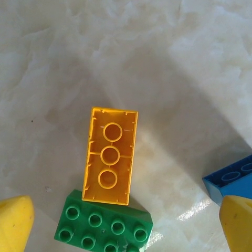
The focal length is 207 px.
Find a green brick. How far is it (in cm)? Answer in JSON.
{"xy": [102, 227], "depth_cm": 14.0}
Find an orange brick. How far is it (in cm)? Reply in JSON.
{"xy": [111, 154], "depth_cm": 14.4}
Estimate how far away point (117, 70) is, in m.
0.165
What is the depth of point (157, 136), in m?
0.163
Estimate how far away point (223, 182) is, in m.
0.145
